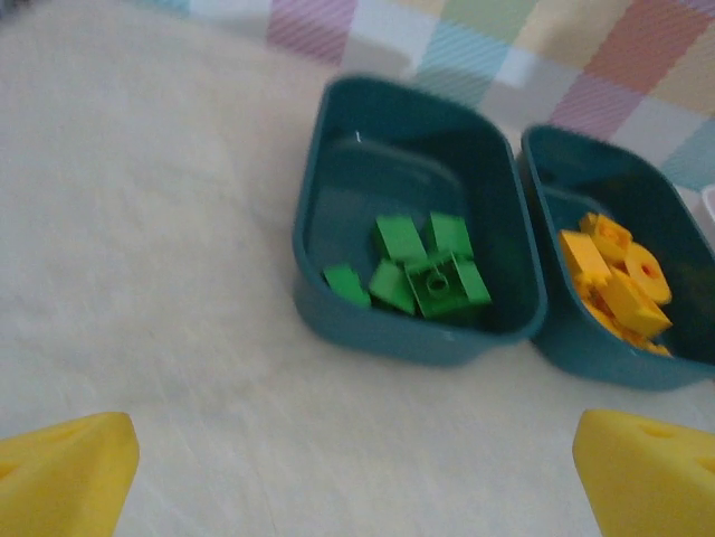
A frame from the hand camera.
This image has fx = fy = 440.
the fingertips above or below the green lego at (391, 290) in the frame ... below
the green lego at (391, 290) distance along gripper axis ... 18.3 cm
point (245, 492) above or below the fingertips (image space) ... below
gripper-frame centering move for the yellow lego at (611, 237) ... right: 22.6 cm, down: 6.8 cm
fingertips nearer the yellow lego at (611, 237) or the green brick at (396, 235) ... the green brick
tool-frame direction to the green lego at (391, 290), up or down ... down
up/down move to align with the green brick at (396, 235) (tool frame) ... down: 5.2 cm
